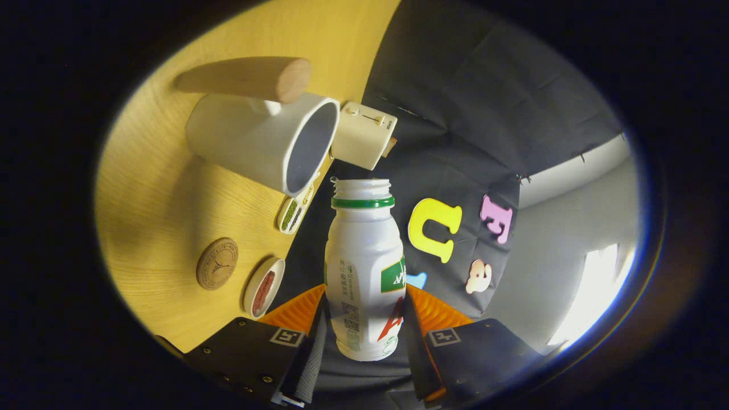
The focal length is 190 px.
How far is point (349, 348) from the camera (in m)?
0.112
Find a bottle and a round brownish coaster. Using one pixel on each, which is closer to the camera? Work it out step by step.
Bottle: pixel (363, 254), depth ≈ 9.4 cm
Round brownish coaster: pixel (216, 263), depth ≈ 18.9 cm
Depths: 9.4 < 18.9
Answer: bottle
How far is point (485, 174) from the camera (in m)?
1.009
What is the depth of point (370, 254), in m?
0.095
